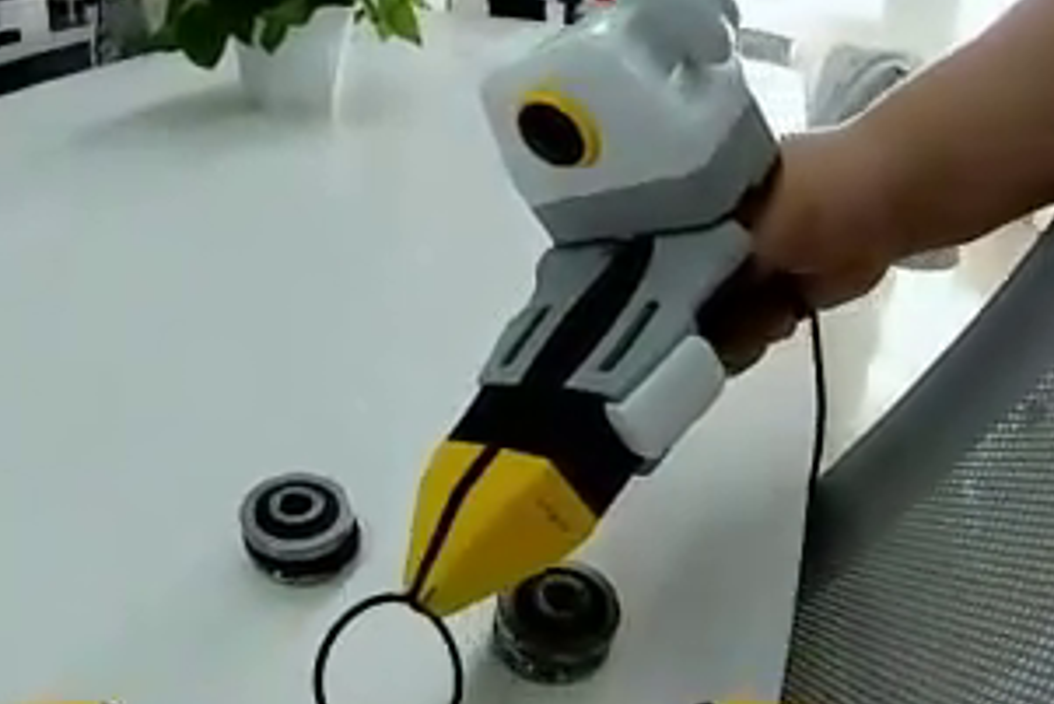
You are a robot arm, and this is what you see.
Depth of the wheels @ (302, 527) from the viewer?
About 0.256 meters.

Grasp planning: width of the wheels @ (302, 527)?
About 0.043 meters.

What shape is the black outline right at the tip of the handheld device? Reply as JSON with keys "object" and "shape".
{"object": "black outline at device tip", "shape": "circle"}

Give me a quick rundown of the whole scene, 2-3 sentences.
A hand is holding a grey, black and yellow handheld device, nose down, over a white table. Two round, grooved, dark metallic parts sit on the table near its tip, and a black loop shows at the tip. There's a green plant in a pale pot at the back and a grey mesh surface, likely a chair back, on the right.

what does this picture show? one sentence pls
Someone's hand is pointing a grey and yellow handheld device down at a white table with two round metallic parts on it.

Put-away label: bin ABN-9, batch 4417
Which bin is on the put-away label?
The label says bin ABN-9.

